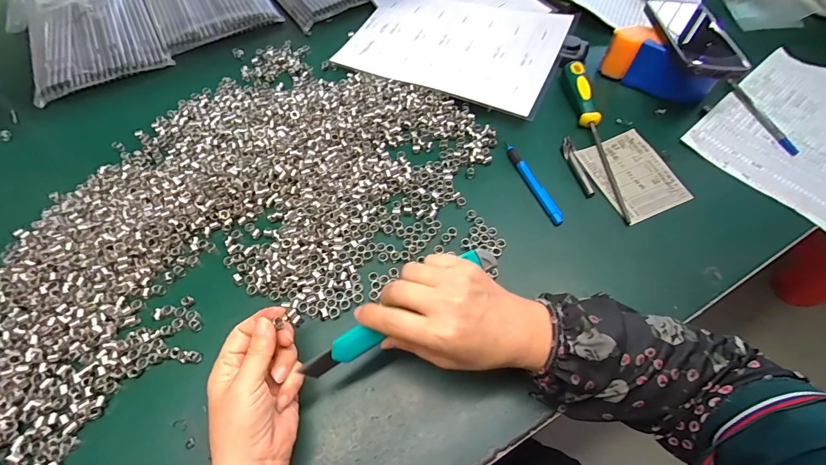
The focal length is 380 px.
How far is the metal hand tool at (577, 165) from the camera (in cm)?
45.0
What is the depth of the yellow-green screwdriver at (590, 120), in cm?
45.9
